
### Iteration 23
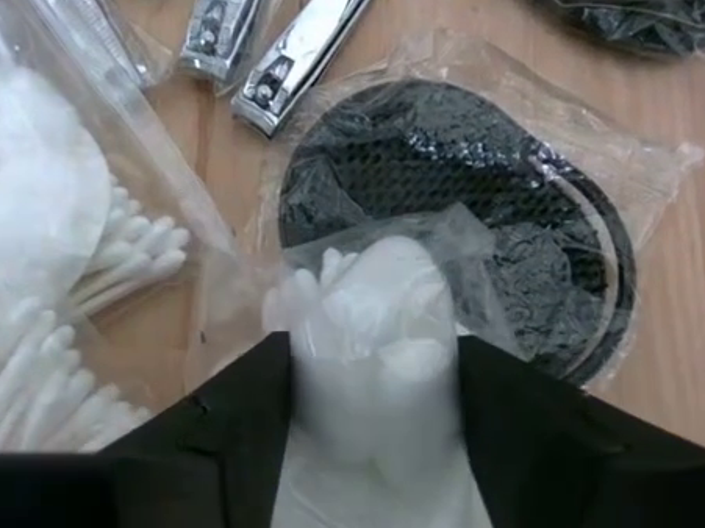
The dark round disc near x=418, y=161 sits 137mm from the camera.
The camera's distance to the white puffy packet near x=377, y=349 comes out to 103mm.
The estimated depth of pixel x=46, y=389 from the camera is 127mm.

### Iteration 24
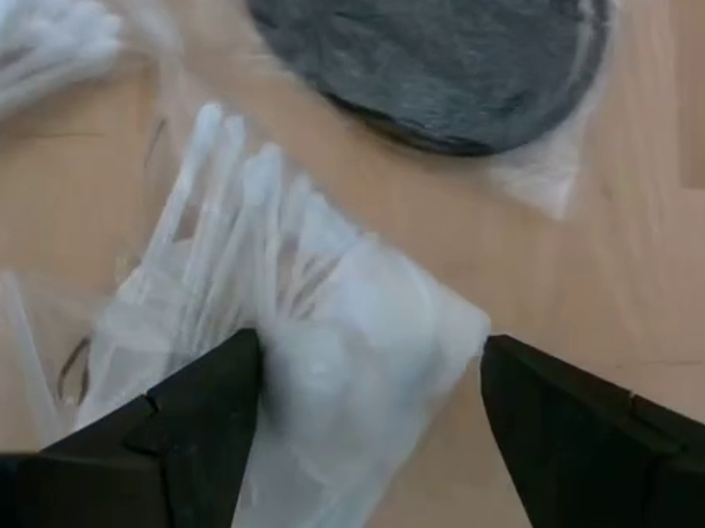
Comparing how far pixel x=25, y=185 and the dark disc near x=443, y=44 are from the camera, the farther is the dark disc near x=443, y=44.

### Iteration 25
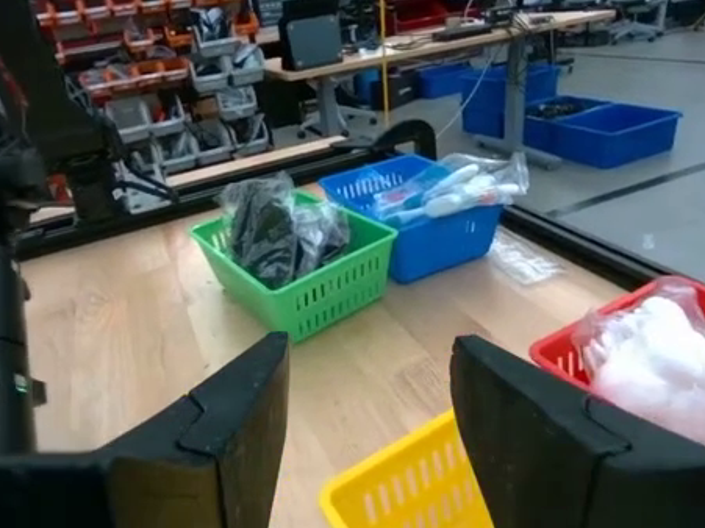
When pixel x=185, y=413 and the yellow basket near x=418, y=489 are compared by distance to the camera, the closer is pixel x=185, y=413.
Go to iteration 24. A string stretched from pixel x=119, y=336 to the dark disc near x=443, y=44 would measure 101mm.
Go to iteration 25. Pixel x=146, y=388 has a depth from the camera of 341mm.
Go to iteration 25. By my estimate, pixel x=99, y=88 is 1901mm from the camera.
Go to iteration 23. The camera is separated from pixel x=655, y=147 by 148mm.
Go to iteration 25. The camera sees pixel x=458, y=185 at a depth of 376mm.
